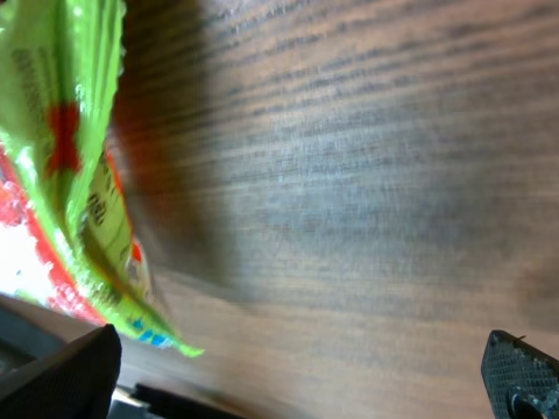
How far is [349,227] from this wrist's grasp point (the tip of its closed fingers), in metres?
0.033

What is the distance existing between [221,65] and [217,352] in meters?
0.198

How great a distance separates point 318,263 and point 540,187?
6.5 cm

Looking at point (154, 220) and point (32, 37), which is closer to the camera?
point (32, 37)

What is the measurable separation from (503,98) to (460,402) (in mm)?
148

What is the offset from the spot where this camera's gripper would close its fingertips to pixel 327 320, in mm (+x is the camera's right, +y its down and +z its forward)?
(13, 8, 50)

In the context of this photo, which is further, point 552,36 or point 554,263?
point 554,263

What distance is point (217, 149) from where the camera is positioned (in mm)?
95

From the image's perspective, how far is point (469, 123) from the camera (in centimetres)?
6.5

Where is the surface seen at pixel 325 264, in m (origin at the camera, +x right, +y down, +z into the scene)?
(0.014, 0.017, 0.116)

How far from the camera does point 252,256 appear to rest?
0.422ft

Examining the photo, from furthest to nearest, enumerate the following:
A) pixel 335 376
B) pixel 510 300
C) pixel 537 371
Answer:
1. pixel 335 376
2. pixel 510 300
3. pixel 537 371

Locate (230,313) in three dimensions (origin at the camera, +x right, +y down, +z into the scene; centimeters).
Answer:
(-2.3, 4.9, 17.8)

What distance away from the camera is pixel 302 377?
212 millimetres

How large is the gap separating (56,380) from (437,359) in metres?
0.121

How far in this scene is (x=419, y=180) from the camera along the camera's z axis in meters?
0.078

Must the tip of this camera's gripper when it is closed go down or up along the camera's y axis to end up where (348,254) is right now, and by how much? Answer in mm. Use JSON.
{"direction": "up", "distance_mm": 22}

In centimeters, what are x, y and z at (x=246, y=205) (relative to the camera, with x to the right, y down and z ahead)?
(-0.9, -0.1, 10.8)

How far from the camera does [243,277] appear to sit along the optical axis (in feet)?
0.470

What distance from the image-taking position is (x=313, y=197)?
3.73 inches

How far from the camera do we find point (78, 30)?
68 millimetres

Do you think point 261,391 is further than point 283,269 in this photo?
Yes

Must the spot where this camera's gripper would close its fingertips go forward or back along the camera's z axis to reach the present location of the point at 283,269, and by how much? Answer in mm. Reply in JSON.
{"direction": "forward", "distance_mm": 33}

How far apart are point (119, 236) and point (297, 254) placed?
0.051m

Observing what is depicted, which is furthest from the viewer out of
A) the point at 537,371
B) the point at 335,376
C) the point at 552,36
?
the point at 335,376

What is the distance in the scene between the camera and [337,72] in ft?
0.220
